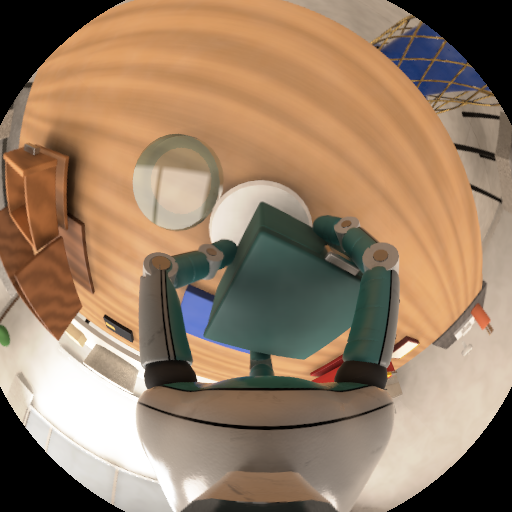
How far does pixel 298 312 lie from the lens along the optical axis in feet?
0.30

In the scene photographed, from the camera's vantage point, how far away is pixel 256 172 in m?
0.15

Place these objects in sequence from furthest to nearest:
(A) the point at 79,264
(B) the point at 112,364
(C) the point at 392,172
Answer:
1. (B) the point at 112,364
2. (A) the point at 79,264
3. (C) the point at 392,172

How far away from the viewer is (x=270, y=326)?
0.10 metres

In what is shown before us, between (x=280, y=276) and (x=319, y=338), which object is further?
(x=319, y=338)

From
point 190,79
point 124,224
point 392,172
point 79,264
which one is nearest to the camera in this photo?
point 190,79

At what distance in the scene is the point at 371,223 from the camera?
17.0 centimetres

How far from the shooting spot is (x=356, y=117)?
11.2cm

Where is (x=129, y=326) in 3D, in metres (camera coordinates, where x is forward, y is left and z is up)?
(0.316, 0.305, -0.170)

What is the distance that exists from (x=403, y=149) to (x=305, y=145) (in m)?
0.12

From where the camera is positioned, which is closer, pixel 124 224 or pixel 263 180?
pixel 263 180

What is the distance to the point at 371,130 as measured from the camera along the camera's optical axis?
11.6 cm

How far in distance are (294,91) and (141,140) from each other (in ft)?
0.54

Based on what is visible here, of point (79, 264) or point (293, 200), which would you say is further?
point (79, 264)

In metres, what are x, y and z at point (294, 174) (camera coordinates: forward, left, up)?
(0.150, -0.037, 0.078)

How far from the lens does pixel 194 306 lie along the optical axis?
229 millimetres

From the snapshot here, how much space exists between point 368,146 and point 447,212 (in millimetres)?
192

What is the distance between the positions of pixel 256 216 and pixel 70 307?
14.77 inches

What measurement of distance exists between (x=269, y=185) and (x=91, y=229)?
0.28 meters

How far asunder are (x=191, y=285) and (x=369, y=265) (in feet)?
0.71

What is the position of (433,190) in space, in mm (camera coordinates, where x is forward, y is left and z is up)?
(134, -243, 90)

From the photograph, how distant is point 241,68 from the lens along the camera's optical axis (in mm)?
93

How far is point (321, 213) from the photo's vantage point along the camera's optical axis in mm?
169
